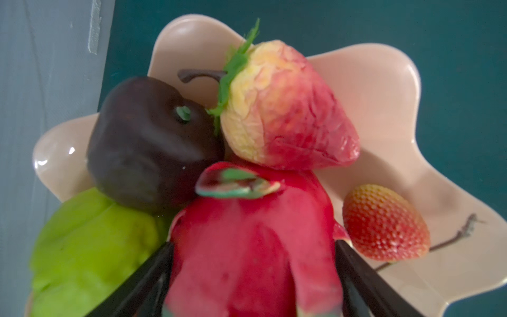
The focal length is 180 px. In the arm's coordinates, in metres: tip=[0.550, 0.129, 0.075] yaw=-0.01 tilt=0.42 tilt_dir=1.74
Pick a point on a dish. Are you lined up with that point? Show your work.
Dish: pixel (370, 74)
Where the gripper would land: (250, 257)
Gap right in the picture ≈ 0.059 m
Gap up in the picture ≈ 0.088 m
Picture right, in the arm's axes = (cos(yaw), sin(yaw)) = (cos(-0.01), sin(-0.01)) = (1.000, -0.010)
Picture up, in the arm's axes = (-sin(yaw), cos(yaw)) = (0.010, 1.000)
Move = gap right · picture right + gap up · picture up = 0.059 · (1.000, -0.010) + 0.088 · (0.010, 1.000) = (0.060, 0.087) m
New position = tip + move = (0.550, 0.129) + (0.060, 0.087) = (0.610, 0.216) m
Length of the move = √(0.060² + 0.087²) = 0.106 m
Lined up (within 0.02 m)? 0.106 ≥ 0.02, so no
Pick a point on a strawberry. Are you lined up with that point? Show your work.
Strawberry: pixel (386, 227)
Where the gripper would land: (250, 257)
Gap right in the picture ≈ 0.073 m
Gap up in the picture ≈ 0.014 m
Picture right, in the arm's axes = (cos(yaw), sin(yaw)) = (cos(-0.01), sin(-0.01)) = (1.000, -0.010)
Picture up, in the arm's axes = (-sin(yaw), cos(yaw)) = (0.010, 1.000)
Move = gap right · picture right + gap up · picture up = 0.073 · (1.000, -0.010) + 0.014 · (0.010, 1.000) = (0.073, 0.013) m
New position = tip + move = (0.550, 0.129) + (0.073, 0.013) = (0.623, 0.142) m
Length of the move = √(0.073² + 0.013²) = 0.074 m
Lined up (within 0.02 m)? 0.074 ≥ 0.02, so no
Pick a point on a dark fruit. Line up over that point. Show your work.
Dark fruit: pixel (154, 145)
Where the gripper would land: (250, 257)
Gap right in the picture ≈ -0.038 m
Gap up in the picture ≈ 0.056 m
Picture right, in the arm's axes = (cos(yaw), sin(yaw)) = (cos(-0.01), sin(-0.01)) = (1.000, -0.010)
Picture up, in the arm's axes = (-sin(yaw), cos(yaw)) = (0.010, 1.000)
Move = gap right · picture right + gap up · picture up = -0.038 · (1.000, -0.010) + 0.056 · (0.010, 1.000) = (-0.037, 0.056) m
New position = tip + move = (0.550, 0.129) + (-0.037, 0.056) = (0.513, 0.185) m
Length of the move = √((-0.037)² + 0.056²) = 0.067 m
Lined up to begin with (within 0.02 m)? 0.067 ≥ 0.02, so no
